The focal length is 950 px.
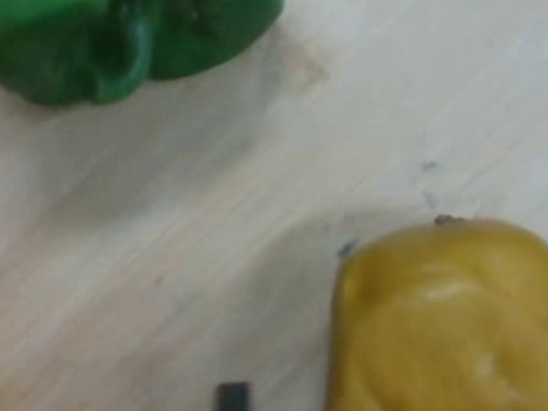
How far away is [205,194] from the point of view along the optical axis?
0.761 feet

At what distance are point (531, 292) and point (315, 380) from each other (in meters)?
0.064

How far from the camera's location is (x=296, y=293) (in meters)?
0.227

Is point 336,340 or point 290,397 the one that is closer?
point 336,340

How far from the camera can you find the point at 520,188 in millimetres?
225

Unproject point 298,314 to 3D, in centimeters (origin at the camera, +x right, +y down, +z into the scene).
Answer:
(0.6, 2.6, 22.6)

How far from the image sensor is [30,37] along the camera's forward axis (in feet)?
0.609

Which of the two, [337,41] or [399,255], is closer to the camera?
[399,255]

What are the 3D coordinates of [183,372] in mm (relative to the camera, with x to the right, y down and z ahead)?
(-22, 40, 227)

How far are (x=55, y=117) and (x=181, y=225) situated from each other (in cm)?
4.2

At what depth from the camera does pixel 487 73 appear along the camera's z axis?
229 millimetres

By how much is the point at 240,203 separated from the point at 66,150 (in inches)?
1.78

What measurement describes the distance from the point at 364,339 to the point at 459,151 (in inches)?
2.59

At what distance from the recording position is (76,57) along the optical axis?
19.9cm

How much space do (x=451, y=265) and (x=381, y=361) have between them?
23 millimetres

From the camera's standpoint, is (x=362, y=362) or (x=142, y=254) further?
(x=142, y=254)

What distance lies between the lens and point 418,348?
0.177 meters

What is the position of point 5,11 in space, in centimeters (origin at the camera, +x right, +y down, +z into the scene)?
(-5.0, -3.6, 18.1)

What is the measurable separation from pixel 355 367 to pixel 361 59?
0.084m

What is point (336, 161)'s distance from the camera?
0.230 metres

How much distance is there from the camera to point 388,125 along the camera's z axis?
230 millimetres
